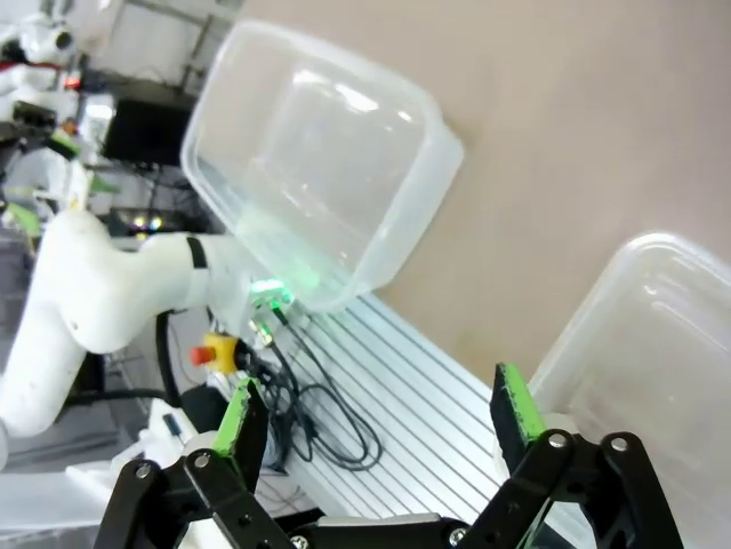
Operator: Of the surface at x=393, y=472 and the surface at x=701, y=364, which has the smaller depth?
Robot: surface at x=701, y=364
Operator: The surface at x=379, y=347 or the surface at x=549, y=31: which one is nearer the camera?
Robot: surface at x=549, y=31
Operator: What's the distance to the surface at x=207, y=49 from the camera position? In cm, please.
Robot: 201.8
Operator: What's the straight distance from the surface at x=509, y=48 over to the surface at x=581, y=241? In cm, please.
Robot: 19.4
